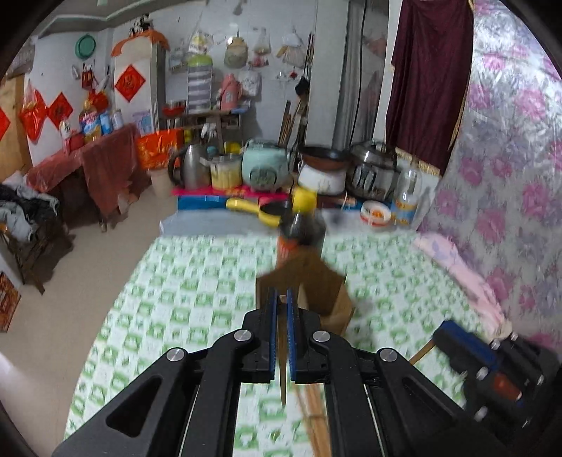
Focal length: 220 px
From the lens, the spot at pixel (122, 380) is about 249 millimetres away.
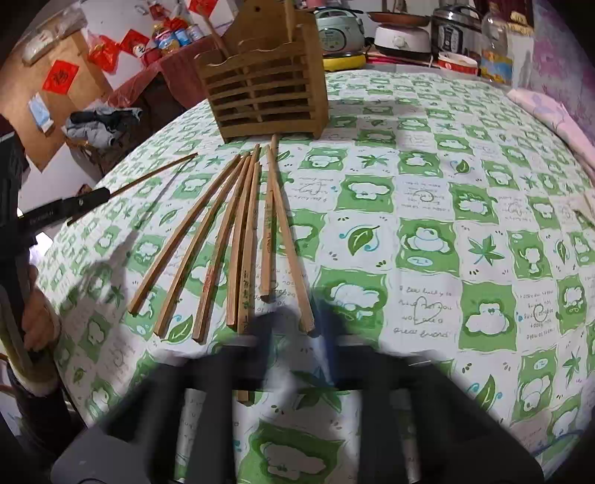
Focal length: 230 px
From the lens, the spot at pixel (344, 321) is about 118 millimetres away.
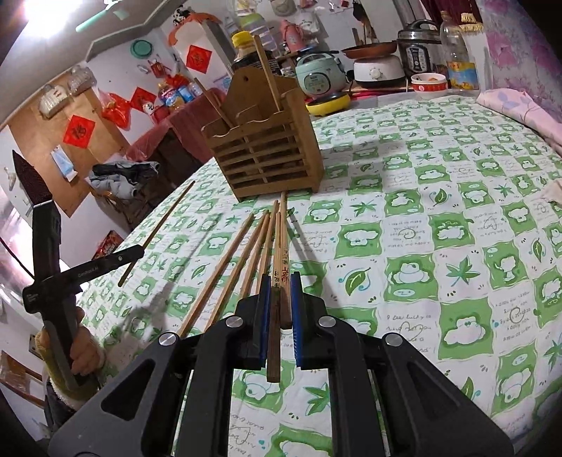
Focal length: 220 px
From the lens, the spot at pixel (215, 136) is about 289 millimetres away.
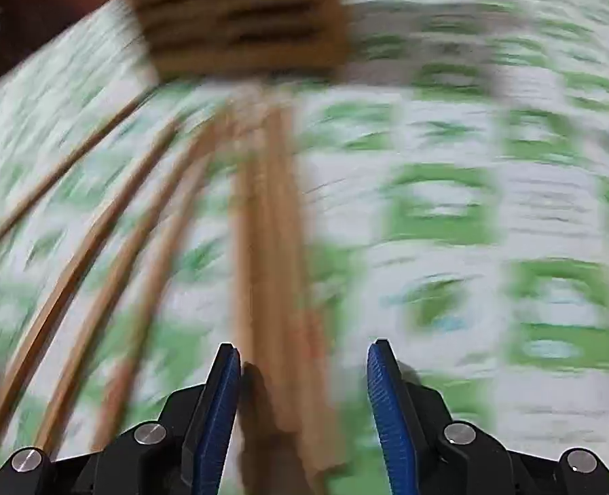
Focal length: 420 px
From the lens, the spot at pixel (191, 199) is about 187 millimetres away.
